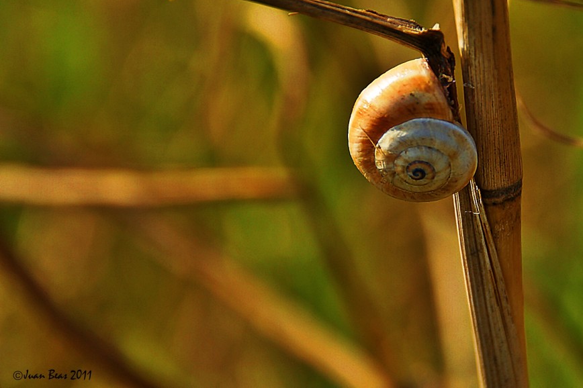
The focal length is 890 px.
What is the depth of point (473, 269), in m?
0.085
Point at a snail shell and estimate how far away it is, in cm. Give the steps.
Pixel: (410, 136)
Edge pixels: (379, 77), (442, 198)
Size in pixels = √((442 - 379)² + (198 - 77)²) = 136 px
Physical size ≈ 1.4 cm
Depth = focal length × physical size / size in pixels = 890 × 1.4 / 136 = 9.2 cm
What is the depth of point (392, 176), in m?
0.095
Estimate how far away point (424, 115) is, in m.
0.093
